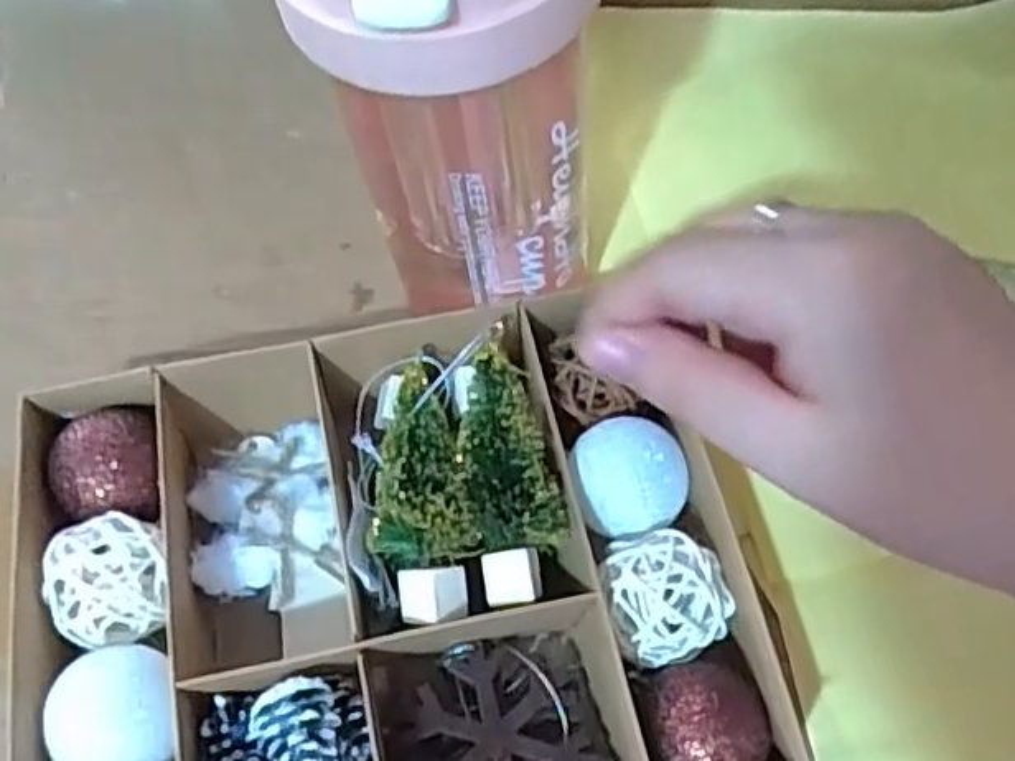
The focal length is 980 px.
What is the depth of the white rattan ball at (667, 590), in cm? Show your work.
Endpoints: (650, 532), (686, 661)
Real size ≈ 4.1 cm
Size in the image = √((686 − 650)² + (661 − 532)²) = 134 px
Depth = focal length × real size / size in the image = 980 × 4.1 / 134 = 30.0 cm
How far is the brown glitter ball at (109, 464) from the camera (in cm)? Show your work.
Endpoints: (102, 408), (102, 513)
Real size ≈ 3.5 cm
Size in the image = 513 − 408 = 105 px
Depth = focal length × real size / size in the image = 980 × 3.5 / 105 = 32.7 cm
